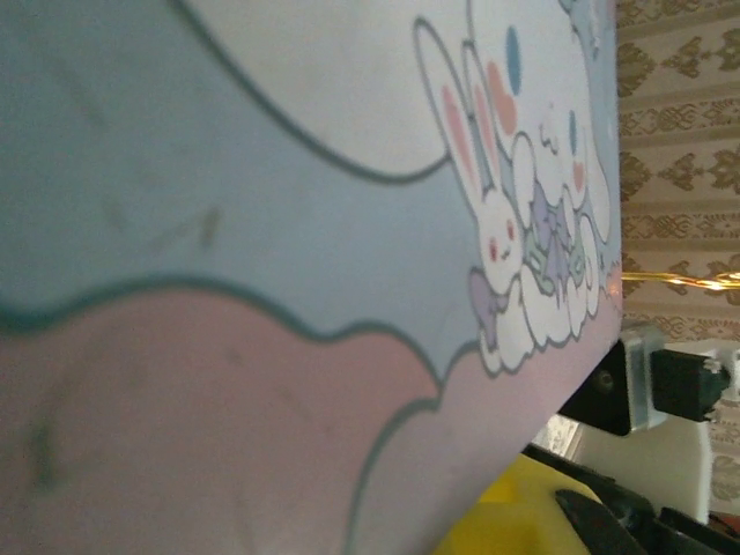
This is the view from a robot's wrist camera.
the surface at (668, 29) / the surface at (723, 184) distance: 0.209 meters
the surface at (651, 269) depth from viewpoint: 0.625 meters
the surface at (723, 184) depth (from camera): 0.566 meters
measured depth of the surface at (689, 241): 0.596 meters
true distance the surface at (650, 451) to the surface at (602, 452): 0.018 meters
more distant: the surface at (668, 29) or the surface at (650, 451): The surface at (668, 29)
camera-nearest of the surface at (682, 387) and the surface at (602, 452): The surface at (682, 387)
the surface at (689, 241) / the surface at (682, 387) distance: 0.544 meters
